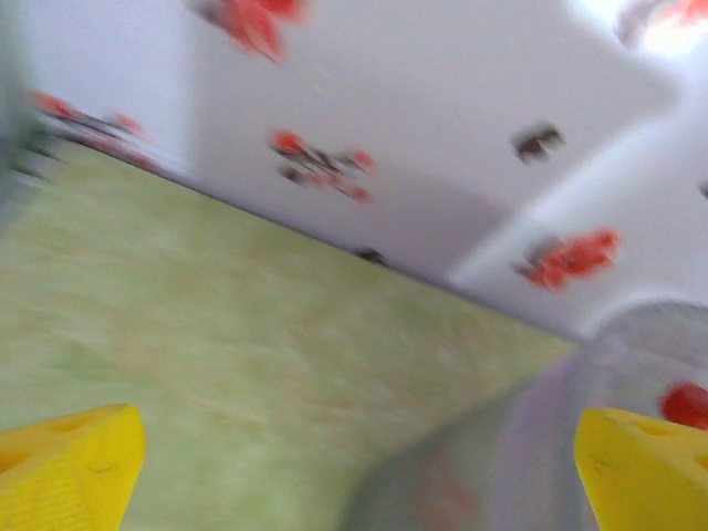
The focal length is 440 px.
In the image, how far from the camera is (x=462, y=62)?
34.5 cm

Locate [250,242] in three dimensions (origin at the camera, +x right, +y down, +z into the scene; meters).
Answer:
(-0.114, -0.025, 0.481)

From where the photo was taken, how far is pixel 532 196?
437mm

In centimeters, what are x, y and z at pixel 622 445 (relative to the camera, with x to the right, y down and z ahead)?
(4.6, 3.1, 7.4)

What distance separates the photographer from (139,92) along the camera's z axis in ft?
1.357

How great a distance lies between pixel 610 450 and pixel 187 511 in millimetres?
347

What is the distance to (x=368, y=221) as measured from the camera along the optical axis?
50.3 centimetres

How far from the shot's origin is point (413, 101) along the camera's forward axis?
0.378 metres

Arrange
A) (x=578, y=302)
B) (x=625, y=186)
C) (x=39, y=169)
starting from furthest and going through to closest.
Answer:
(x=578, y=302) → (x=39, y=169) → (x=625, y=186)

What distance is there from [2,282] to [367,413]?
345mm

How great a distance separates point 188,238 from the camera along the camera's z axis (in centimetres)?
45.5

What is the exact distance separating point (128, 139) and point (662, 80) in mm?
496

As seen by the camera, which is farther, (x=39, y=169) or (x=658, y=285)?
(x=658, y=285)

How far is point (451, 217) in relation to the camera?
477mm

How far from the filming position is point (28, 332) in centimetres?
35.3

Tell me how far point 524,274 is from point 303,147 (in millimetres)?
306

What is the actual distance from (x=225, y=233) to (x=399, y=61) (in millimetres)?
253

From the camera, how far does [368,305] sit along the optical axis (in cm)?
49.8

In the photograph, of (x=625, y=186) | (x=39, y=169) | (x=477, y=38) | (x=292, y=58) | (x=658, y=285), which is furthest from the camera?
(x=658, y=285)

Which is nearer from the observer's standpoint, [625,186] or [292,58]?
[292,58]

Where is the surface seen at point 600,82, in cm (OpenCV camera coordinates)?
(19.4, -14.4, 34.0)

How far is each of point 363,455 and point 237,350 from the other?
15.5 centimetres

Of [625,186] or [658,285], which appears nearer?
[625,186]
